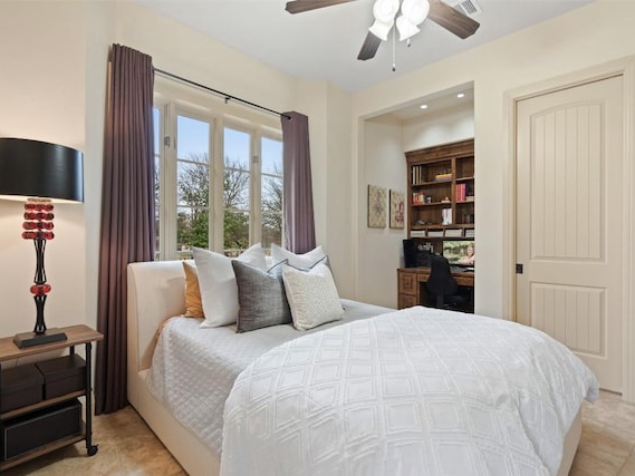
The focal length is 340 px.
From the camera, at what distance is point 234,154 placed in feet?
10.8

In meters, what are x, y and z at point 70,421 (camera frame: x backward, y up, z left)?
(-1.84, -0.95, 1.27)

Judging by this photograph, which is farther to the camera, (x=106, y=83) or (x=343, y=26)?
(x=343, y=26)

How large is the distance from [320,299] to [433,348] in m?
0.84

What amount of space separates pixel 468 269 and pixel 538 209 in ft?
5.04

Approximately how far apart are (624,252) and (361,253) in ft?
7.78

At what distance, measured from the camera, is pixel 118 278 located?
234 centimetres

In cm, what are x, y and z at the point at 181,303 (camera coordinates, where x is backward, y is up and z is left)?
(-235, -44, 91)

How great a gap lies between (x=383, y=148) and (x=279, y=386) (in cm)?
386

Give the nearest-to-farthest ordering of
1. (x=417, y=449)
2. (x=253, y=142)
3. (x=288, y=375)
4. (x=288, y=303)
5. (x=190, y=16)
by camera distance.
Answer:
1. (x=417, y=449)
2. (x=288, y=375)
3. (x=288, y=303)
4. (x=190, y=16)
5. (x=253, y=142)

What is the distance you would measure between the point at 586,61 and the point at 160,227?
11.5 ft

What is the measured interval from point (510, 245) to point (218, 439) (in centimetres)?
262

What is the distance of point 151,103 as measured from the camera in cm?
251

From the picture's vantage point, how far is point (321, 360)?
1276 millimetres

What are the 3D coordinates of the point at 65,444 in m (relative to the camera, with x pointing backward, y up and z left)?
(-1.79, -1.04, 1.27)

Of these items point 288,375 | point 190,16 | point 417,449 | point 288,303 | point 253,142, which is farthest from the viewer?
point 253,142

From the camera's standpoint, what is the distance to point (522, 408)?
110cm

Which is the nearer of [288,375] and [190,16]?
[288,375]

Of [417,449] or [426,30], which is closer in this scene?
[417,449]

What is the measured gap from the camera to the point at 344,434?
3.12 feet

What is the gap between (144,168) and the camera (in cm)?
246

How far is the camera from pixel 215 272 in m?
2.13

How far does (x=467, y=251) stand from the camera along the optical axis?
14.4ft
